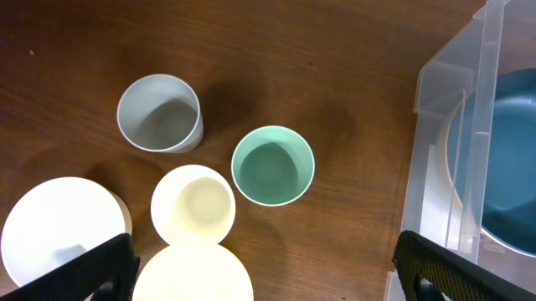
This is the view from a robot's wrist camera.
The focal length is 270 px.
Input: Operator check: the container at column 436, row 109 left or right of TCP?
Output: right
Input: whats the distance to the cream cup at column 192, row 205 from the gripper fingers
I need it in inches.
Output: 9.8
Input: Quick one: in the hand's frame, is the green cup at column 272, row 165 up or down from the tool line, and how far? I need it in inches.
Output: 3.6 down
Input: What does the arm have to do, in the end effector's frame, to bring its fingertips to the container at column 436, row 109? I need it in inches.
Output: 8.5 to the right, 1.2 down, 10.4 forward
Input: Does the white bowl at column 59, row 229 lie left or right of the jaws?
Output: left
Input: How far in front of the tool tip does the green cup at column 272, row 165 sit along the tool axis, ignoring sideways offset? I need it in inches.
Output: 8.9
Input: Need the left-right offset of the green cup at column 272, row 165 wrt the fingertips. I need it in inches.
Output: 0.2 to the right
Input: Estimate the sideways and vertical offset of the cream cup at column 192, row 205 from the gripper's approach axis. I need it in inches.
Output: 3.6 to the left, 5.1 down
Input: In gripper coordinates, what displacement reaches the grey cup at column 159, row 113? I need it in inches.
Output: 5.2 to the left, 1.2 down, 9.6 forward
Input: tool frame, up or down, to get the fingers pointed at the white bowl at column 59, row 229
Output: down
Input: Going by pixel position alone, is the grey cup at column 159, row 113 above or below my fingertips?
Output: above
